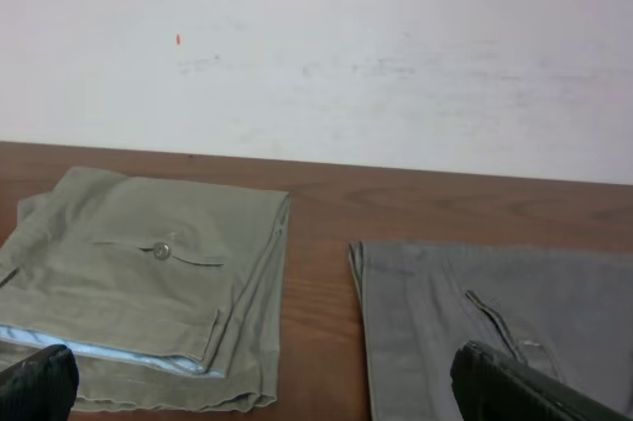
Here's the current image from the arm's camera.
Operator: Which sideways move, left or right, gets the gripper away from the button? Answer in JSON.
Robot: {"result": "right"}
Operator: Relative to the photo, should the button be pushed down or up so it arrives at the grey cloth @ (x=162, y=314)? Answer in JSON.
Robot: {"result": "down"}
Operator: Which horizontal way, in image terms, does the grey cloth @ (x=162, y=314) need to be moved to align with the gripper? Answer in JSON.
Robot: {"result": "right"}
